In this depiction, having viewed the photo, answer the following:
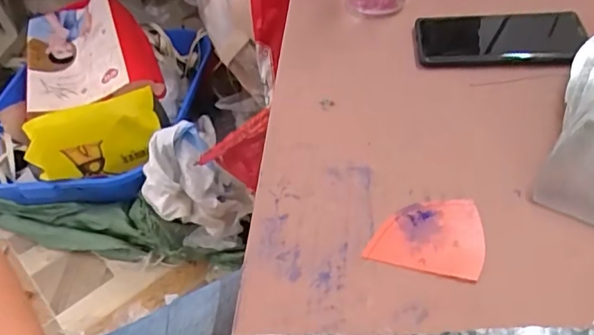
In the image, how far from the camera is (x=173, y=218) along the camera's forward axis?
1074 millimetres

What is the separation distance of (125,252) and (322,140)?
893mm

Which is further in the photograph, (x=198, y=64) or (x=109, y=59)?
(x=198, y=64)

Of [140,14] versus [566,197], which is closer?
[566,197]

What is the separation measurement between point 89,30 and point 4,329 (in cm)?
116.1

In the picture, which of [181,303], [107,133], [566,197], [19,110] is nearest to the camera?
[566,197]

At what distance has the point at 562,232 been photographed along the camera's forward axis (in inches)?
14.34

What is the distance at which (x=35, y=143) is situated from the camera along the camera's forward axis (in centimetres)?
108.9

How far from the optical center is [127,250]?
121.3cm

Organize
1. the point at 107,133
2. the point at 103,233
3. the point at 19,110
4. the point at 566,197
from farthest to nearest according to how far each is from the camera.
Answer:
the point at 19,110, the point at 103,233, the point at 107,133, the point at 566,197

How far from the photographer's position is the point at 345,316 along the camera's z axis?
34.0cm

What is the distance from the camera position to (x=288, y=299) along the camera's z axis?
1.159 feet

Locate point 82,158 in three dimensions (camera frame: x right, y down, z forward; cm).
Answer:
(-43.5, -1.8, 110.3)

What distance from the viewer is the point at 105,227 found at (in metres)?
1.21

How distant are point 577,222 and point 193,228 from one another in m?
0.88

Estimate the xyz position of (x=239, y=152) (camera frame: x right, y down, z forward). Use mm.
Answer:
(-93, -25, 868)

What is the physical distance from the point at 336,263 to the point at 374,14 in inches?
12.25

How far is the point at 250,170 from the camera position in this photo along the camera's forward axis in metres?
0.88

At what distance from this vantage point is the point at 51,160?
3.556 feet

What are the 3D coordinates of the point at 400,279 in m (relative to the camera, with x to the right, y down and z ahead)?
(0.070, 0.076, 0.353)

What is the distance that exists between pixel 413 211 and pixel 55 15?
131.2 centimetres

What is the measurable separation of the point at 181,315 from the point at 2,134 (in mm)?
1070

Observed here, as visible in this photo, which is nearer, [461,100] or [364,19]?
[461,100]
